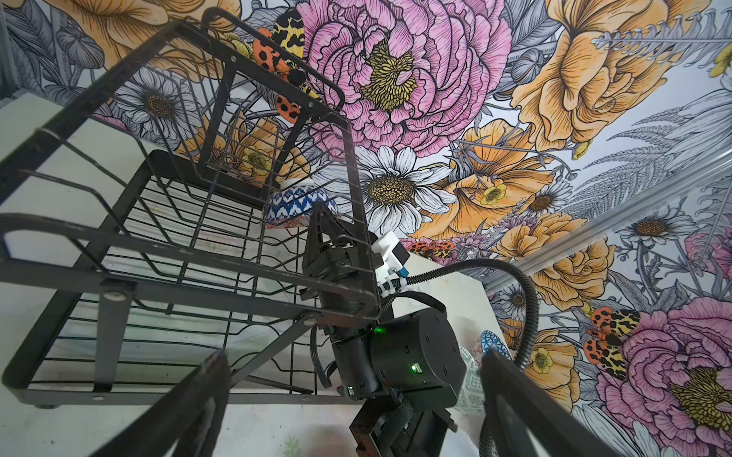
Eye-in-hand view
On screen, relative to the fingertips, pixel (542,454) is lower.
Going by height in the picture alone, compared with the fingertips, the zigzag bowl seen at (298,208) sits higher.
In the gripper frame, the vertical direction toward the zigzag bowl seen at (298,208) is down.
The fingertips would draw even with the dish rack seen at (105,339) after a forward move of 0.04 m.
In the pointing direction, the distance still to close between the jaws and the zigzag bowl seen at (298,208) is 0.25 m.
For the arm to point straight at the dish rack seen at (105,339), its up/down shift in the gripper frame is 0.03 m down.
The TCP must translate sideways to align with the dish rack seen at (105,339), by 0.14 m to the left.
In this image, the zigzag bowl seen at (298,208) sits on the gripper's left.
